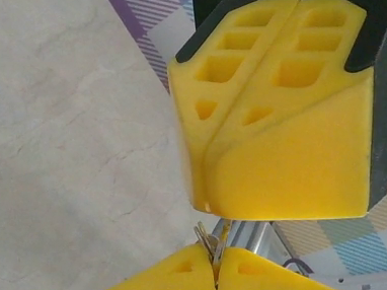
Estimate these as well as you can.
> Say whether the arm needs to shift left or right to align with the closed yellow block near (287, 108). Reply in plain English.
Relative to the end effector, the closed yellow block near (287, 108) falls on the right.
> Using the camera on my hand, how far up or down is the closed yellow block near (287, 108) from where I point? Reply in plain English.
In the gripper's frame, the closed yellow block near (287, 108)'s up/down displacement from the approach line is 4.1 centimetres up.
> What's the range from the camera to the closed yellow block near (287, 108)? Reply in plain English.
The closed yellow block near (287, 108) has a depth from the camera of 7.6 centimetres.
